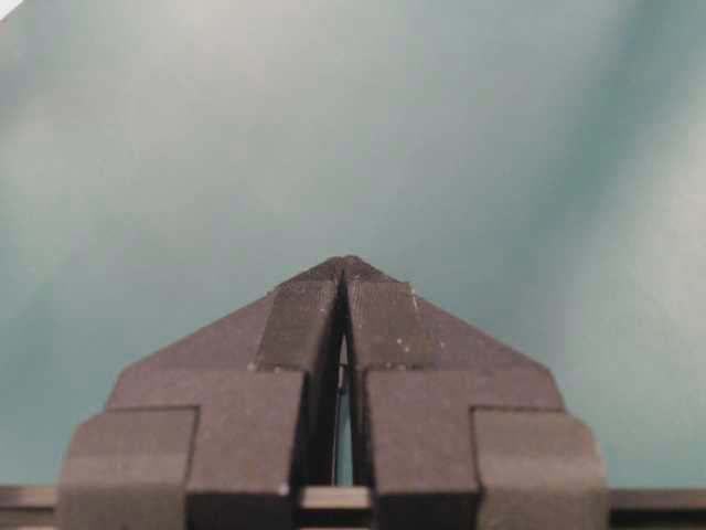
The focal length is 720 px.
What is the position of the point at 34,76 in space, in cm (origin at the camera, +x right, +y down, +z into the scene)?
(-12.0, -7.5, 27.4)

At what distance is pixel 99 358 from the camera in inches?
8.27

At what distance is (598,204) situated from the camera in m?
0.25

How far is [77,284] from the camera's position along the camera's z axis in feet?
0.73

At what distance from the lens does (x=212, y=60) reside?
0.28 metres

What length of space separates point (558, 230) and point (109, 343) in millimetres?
150

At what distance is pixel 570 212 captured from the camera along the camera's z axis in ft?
0.81

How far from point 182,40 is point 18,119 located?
2.80 inches

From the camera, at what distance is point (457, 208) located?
24.7cm

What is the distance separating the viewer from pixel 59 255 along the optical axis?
22.9 centimetres

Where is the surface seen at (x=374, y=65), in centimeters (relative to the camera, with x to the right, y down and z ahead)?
(1.0, -8.3, 28.6)

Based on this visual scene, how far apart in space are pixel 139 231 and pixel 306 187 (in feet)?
0.19

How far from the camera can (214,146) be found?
10.15 inches

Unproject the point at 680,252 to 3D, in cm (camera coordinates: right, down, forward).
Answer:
(11.2, -0.7, 24.1)

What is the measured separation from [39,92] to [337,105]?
0.368 ft

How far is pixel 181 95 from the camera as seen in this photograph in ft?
0.89

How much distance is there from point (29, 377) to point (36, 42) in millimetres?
148

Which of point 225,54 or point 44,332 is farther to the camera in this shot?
point 225,54

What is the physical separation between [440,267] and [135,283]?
0.319ft
